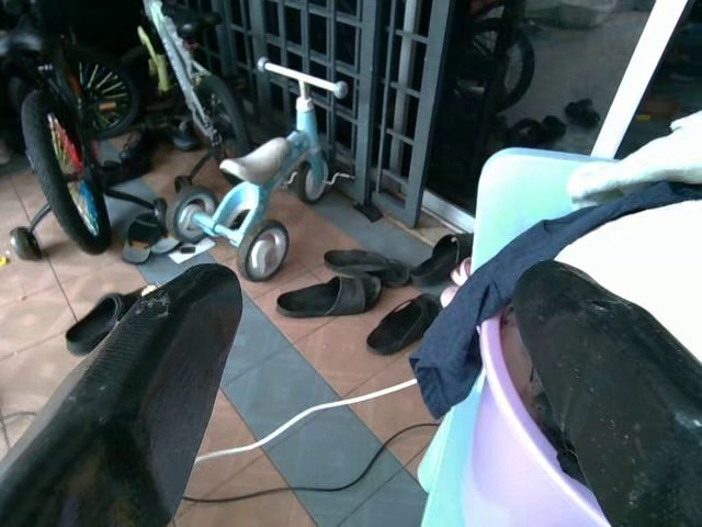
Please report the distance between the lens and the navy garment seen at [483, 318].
334 millimeters
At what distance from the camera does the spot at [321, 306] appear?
1104 millimeters
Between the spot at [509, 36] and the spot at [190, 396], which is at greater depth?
the spot at [509, 36]
